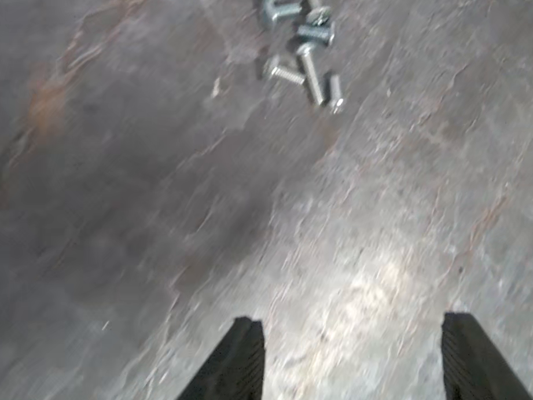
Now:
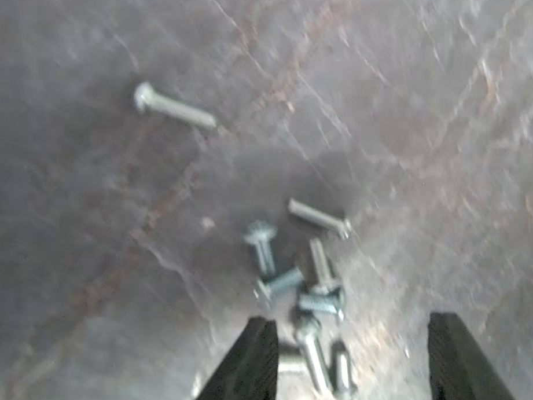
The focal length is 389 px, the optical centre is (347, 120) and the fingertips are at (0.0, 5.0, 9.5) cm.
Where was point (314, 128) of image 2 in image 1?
out of view
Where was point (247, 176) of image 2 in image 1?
out of view
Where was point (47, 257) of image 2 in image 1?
out of view
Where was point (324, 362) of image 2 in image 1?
[320, 87]
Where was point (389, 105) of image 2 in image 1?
out of view
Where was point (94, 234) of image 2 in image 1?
out of view
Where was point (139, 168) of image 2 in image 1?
out of view
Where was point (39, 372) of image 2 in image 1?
[89, 54]
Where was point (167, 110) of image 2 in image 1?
out of view
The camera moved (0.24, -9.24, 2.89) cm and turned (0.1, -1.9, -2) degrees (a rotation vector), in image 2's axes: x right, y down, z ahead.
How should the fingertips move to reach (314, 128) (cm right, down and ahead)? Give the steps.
Match in image 1: out of view, so can't triangulate
Estimated depth ≈ 14.1 cm
Right of the camera = (x - centre x) × depth / focal length = (314 - 347) × 14.1 / 389 = -1.2 cm
Down from the camera = (y - centre y) × depth / focal length = (128 - 120) × 14.1 / 389 = 0.3 cm
From the fingertips = (right, down, depth) - fingertips = (-1.2, 0.3, 14.1) - (0.0, 5.0, 9.5) = (-1.2, -4.7, 4.6) cm
Between the fingers? no
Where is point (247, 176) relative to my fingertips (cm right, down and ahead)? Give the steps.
Match in image 1: out of view, so can't triangulate
Estimated depth ≈ 13.2 cm
Right of the camera = (x - centre x) × depth / focal length = (247 - 347) × 13.2 / 389 = -3.4 cm
Down from the camera = (y - centre y) × depth / focal length = (176 - 120) × 13.2 / 389 = 1.9 cm
From the fingertips = (right, down, depth) - fingertips = (-3.4, 1.9, 13.2) - (0.0, 5.0, 9.5) = (-3.4, -3.1, 3.7) cm
Between the fingers? no
